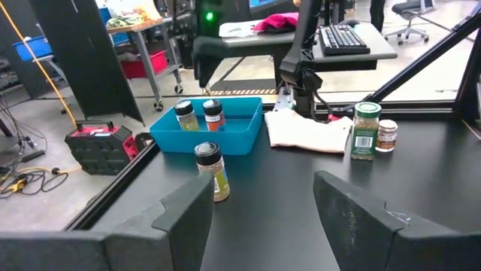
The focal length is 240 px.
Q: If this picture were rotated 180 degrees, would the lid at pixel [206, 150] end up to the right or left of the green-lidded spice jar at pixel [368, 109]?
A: Right
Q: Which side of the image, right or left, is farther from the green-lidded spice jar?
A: Left
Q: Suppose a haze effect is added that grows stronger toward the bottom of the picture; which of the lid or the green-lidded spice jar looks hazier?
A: The lid
